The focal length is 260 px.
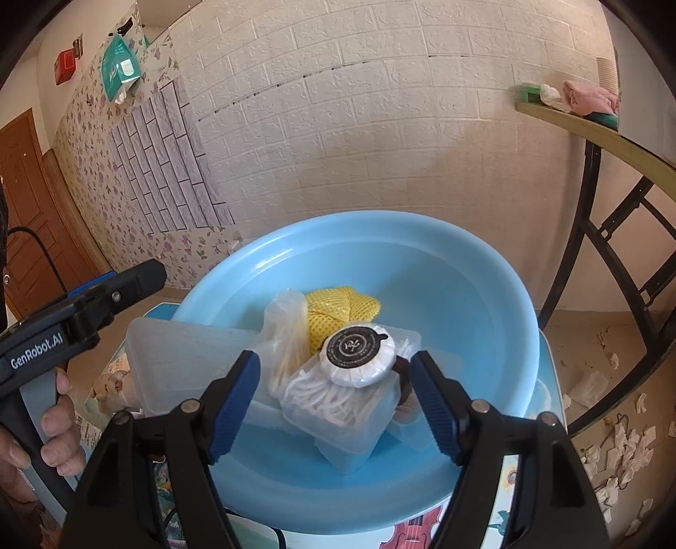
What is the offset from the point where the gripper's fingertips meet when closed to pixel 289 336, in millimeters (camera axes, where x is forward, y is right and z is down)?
(19, -28, -6)

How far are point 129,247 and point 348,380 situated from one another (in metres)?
1.731

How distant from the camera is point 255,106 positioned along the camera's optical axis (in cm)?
55.3

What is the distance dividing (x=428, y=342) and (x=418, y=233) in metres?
0.097

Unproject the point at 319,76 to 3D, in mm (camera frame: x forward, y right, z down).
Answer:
(467, -40, -493)

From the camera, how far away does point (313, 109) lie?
0.532 m

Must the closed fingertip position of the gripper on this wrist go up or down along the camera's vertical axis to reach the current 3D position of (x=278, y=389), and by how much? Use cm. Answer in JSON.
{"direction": "down", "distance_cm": 2.0}

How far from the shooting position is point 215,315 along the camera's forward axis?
20.8 cm

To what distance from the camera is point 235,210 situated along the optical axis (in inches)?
32.43

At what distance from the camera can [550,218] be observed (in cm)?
50.7

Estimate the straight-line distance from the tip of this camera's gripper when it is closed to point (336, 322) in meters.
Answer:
0.063

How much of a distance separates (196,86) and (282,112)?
1.051 feet

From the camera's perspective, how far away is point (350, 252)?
0.257m

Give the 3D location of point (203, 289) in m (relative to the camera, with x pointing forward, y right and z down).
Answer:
(0.205, -0.115, 0.004)

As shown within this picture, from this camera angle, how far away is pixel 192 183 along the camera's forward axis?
78.7 cm

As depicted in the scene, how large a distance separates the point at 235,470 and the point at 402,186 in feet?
2.157

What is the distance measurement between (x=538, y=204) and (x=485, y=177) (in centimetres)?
17.2

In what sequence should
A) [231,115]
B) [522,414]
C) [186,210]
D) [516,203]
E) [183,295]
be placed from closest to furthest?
[522,414] → [516,203] → [231,115] → [186,210] → [183,295]

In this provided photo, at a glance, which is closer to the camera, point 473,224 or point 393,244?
point 393,244

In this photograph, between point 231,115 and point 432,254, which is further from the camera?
point 231,115

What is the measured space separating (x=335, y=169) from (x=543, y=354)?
0.617 meters

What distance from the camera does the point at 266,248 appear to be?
247mm

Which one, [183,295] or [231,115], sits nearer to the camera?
[231,115]

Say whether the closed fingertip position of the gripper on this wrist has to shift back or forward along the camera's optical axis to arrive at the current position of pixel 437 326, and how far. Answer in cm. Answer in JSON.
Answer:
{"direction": "forward", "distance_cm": 7.8}

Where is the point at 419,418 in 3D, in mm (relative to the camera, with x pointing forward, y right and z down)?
(125, 46, 74)

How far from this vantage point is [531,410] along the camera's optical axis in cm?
14.8

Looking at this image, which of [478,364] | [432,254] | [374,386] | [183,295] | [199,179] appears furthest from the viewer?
[183,295]
